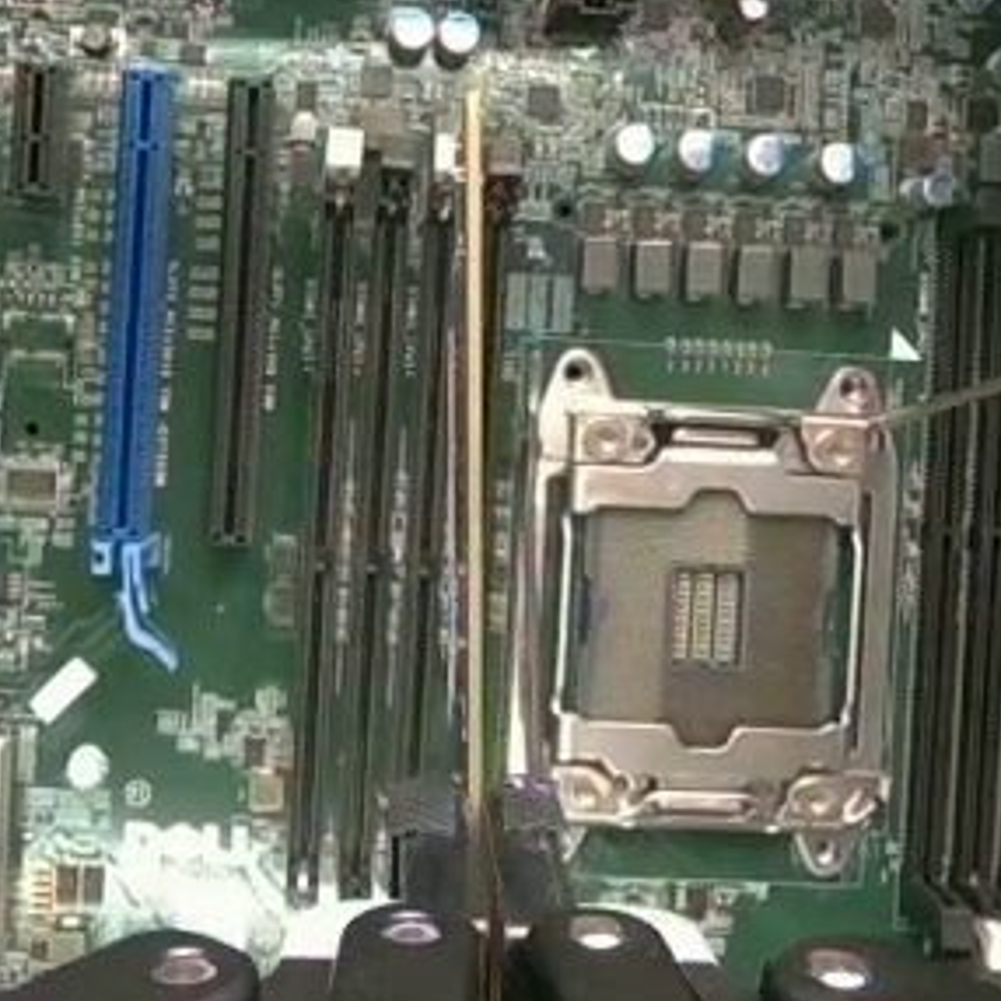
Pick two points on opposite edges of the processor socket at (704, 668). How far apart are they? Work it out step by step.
True span ~ 8.3 cm
Endpoints: (694, 826), (721, 410)
Span in pixels = sqrt((721 - 694)**2 + (826 - 410)**2) = 417 px
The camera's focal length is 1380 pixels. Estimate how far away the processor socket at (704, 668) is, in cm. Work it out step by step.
Depth = focal length * true span / span in pixels = 1380 * 8.3 / 417 = 27.5 cm
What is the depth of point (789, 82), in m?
0.28
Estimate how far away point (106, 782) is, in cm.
27.1
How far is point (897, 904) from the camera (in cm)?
28.0
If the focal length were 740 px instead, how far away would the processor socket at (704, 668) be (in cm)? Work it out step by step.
Depth = focal length * true span / span in pixels = 740 * 8.3 / 417 = 14.7 cm
